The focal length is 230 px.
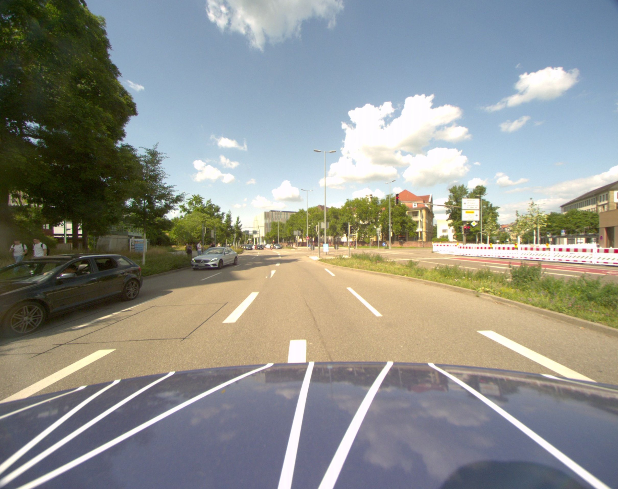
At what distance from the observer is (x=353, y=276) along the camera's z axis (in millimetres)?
10869

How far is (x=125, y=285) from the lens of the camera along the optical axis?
664cm

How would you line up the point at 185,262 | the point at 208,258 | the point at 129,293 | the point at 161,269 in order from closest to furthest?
1. the point at 129,293
2. the point at 161,269
3. the point at 208,258
4. the point at 185,262

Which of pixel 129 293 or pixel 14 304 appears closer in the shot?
pixel 14 304

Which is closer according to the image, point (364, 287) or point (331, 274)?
point (364, 287)

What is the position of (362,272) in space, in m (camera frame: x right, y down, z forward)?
(2.68, 1.40, 11.41)

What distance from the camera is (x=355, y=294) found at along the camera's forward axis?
286 inches

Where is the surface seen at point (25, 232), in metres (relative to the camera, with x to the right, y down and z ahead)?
(-25.92, -1.11, 21.70)

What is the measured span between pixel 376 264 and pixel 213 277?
942 cm

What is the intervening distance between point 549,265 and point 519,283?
38.7ft

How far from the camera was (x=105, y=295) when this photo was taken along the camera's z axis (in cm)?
605

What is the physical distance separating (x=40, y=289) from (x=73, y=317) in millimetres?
869

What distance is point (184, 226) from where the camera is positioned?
150ft

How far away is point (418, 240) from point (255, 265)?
73.4m

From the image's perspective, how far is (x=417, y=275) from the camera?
374 inches

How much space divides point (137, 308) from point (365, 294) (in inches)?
259

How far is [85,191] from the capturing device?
1540 centimetres

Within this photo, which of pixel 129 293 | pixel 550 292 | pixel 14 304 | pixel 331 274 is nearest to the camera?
pixel 14 304

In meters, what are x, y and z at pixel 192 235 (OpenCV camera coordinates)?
(-22.62, -1.65, 45.66)

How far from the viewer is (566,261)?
1494cm

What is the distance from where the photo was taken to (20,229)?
1997 centimetres

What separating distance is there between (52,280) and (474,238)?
92685mm

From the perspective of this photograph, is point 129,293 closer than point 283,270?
Yes
